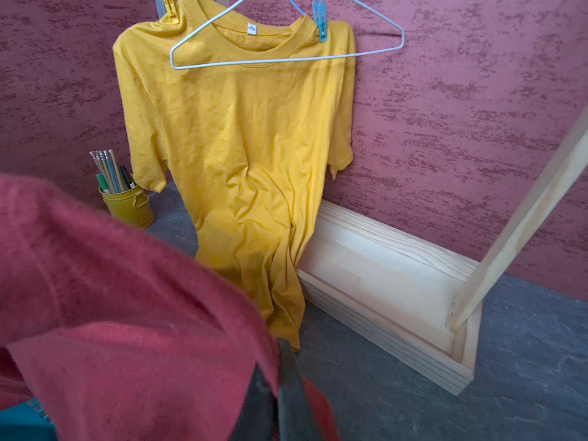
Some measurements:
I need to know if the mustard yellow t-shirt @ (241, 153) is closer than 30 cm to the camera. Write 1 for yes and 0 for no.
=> 0
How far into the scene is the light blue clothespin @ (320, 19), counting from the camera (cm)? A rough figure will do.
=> 41 cm.
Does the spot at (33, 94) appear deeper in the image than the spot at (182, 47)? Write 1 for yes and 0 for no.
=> 1
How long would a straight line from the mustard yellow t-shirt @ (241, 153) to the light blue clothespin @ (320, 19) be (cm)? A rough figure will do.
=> 25 cm.
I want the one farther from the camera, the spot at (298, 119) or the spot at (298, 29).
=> The spot at (298, 119).
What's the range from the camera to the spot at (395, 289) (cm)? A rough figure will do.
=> 52 cm.
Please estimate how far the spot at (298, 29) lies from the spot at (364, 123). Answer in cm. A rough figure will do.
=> 23 cm.
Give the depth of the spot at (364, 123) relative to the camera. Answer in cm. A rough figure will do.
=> 55 cm.
